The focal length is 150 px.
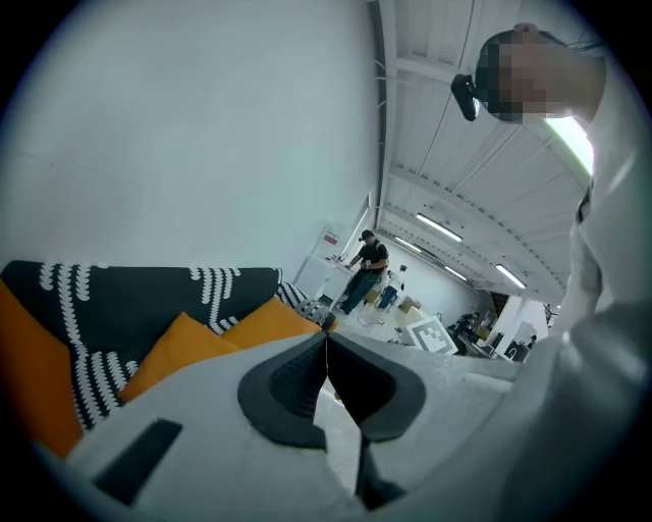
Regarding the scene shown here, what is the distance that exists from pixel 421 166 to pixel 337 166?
1.732m

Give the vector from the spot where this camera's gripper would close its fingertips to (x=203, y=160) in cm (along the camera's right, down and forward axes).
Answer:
(-47.4, -42.4, 32.0)

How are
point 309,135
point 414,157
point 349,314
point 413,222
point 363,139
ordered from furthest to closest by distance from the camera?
point 413,222 > point 349,314 > point 414,157 > point 363,139 > point 309,135

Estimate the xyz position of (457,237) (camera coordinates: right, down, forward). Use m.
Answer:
(2.937, -0.471, 2.780)

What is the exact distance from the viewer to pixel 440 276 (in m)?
4.404

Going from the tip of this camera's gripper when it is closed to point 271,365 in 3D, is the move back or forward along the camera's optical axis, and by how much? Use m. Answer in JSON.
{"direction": "back", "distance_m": 0.045}

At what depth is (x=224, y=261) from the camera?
0.766 meters

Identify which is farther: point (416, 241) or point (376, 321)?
point (416, 241)

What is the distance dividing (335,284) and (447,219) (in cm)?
303.5

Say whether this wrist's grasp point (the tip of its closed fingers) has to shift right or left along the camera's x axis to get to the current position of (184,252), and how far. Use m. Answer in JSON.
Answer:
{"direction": "left", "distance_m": 0.627}

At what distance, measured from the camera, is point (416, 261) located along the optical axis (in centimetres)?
466.2

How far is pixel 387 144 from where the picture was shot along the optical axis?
1.805m

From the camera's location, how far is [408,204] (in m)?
3.514

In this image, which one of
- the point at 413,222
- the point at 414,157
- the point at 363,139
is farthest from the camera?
the point at 413,222

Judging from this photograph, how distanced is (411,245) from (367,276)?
2.731m

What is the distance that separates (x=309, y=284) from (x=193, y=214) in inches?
53.80

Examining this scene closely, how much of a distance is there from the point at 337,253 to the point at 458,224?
325.8 centimetres

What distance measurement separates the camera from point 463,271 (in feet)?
13.548

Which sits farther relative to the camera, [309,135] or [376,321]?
[376,321]

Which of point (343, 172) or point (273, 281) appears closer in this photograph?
point (273, 281)

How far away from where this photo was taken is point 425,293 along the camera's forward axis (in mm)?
4497

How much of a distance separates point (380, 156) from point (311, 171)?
1939 millimetres

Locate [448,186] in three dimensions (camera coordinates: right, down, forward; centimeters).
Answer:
(207.8, -122.3, 204.5)

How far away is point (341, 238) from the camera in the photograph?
168.6 centimetres

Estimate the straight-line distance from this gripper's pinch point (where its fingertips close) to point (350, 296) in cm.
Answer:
302.0

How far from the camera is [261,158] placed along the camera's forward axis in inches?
25.79

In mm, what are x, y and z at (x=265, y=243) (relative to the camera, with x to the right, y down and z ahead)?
(-419, -104, 1016)
